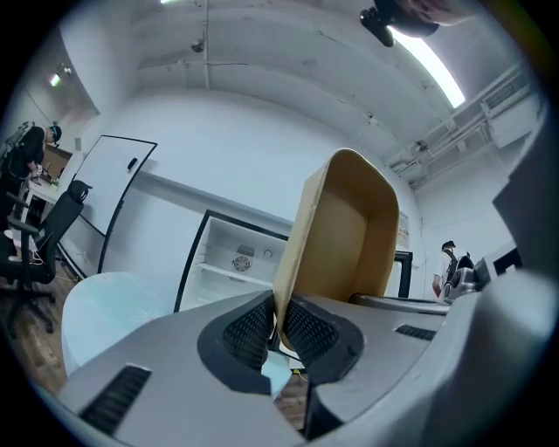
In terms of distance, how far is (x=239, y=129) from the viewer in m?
1.199

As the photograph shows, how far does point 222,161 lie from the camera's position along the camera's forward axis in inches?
42.14

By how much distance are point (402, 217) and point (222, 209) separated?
229.1 centimetres

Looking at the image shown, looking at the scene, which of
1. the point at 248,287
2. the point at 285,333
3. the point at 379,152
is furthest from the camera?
the point at 379,152

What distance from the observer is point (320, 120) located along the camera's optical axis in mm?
1487

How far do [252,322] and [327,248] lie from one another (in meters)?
0.099

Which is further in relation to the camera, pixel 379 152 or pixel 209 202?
pixel 379 152

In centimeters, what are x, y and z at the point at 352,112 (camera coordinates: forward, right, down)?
(118.8, 88.5, -134.5)

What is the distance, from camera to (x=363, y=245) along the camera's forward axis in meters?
0.144

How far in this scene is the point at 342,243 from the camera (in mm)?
139

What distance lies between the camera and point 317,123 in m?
1.496

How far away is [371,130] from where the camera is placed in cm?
129.7

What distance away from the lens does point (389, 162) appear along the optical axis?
5.334 feet

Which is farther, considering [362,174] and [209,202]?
[209,202]

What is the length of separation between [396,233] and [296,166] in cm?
127.4

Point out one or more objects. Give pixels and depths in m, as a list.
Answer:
- container [346,236]: 0.140 m

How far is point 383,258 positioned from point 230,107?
1967 millimetres

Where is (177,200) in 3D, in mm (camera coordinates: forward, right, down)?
(984, -887, -203)
